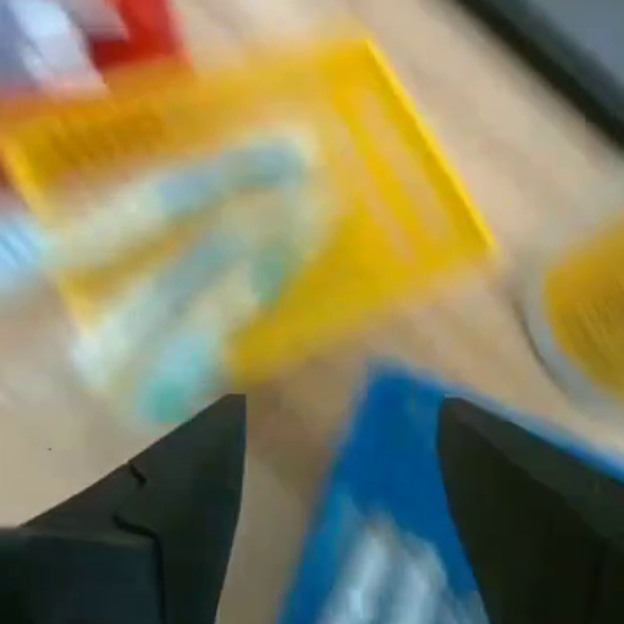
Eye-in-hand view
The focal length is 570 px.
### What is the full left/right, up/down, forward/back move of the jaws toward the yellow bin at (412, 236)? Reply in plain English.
From the current fingertip position, the yellow bin at (412, 236) is reached by moving 1.5 inches to the right, 0.1 inches up and 6.0 inches forward.

